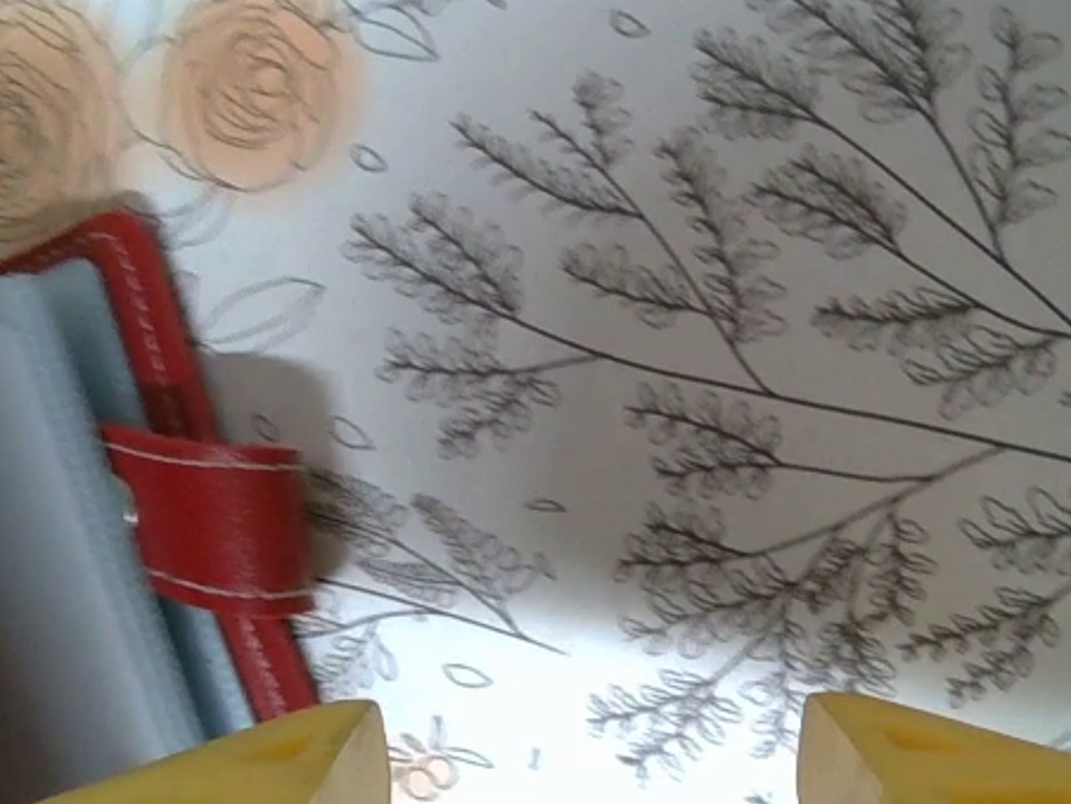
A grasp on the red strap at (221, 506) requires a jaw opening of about 0.021 metres.
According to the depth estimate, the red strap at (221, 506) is 0.117 metres from the camera.
